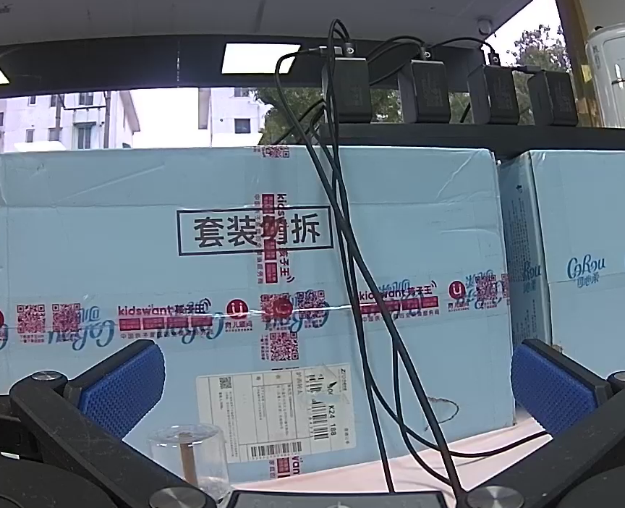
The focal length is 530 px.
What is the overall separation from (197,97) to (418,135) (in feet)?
11.60

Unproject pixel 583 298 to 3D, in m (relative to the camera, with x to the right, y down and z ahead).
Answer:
(0.286, 0.051, 0.523)

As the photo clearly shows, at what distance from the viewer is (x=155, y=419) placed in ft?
1.33

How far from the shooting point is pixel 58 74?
11.195ft

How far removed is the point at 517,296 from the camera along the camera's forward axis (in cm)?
53.5

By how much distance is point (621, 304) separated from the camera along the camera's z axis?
0.53m

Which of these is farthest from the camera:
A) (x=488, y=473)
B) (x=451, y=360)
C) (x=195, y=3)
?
(x=195, y=3)

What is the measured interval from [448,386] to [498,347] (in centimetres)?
6.5

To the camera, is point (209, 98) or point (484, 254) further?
point (209, 98)

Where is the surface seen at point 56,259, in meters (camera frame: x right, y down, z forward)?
(-0.202, 0.007, 0.394)

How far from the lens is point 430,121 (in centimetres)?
52.2

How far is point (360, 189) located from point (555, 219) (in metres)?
0.22

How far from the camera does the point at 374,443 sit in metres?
0.45

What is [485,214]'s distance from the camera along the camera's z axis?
0.50 meters

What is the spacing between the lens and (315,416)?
0.44 metres

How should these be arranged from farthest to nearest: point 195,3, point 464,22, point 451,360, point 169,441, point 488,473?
point 464,22 → point 195,3 → point 451,360 → point 488,473 → point 169,441

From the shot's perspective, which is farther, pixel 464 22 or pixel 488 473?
pixel 464 22

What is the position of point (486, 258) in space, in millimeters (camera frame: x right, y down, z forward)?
(166, 6, 499)

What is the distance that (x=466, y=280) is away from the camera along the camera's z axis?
0.49 metres

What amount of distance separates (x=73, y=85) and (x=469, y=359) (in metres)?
3.72

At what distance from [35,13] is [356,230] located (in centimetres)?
349.9

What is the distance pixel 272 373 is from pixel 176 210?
6.00 inches

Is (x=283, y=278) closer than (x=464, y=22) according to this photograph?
Yes
